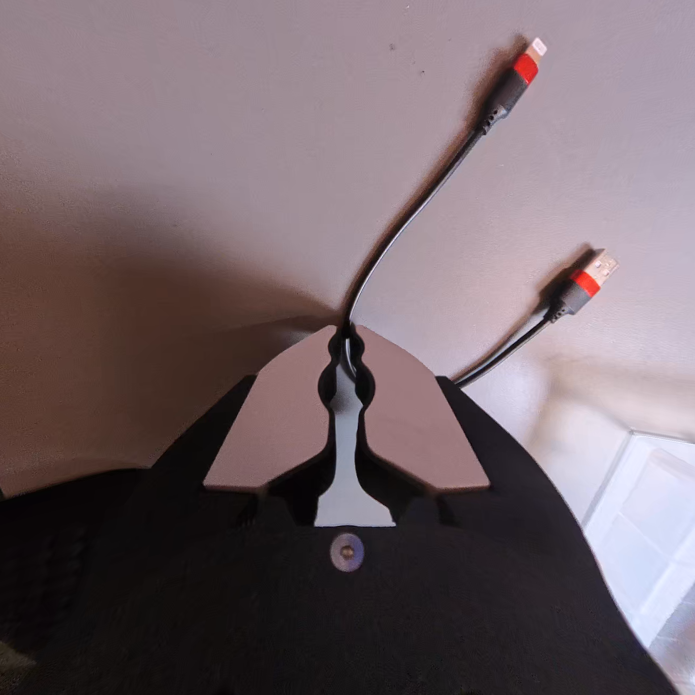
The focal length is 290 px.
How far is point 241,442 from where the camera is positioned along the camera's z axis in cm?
7.3

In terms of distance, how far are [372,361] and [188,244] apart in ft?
0.344

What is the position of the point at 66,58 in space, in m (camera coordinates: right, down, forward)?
(-0.113, -0.116, 0.117)

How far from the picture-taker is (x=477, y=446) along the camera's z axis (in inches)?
2.86

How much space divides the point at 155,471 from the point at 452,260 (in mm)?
134

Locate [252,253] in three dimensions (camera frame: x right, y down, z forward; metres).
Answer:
(-0.045, -0.044, 0.137)

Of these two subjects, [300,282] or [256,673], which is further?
[300,282]

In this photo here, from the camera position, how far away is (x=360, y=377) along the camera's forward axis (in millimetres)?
101

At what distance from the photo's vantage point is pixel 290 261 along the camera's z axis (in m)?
0.138

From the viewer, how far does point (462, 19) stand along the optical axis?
110 millimetres

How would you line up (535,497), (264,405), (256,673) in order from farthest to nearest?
(264,405) > (535,497) > (256,673)

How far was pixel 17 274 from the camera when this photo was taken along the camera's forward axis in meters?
0.143

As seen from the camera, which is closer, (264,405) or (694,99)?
(264,405)

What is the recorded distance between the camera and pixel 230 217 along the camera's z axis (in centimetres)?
13.3

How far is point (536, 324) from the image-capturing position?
142mm

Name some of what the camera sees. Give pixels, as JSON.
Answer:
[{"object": "cable", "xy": [413, 210]}]

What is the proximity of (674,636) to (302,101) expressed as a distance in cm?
39.1

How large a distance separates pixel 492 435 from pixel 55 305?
0.203m
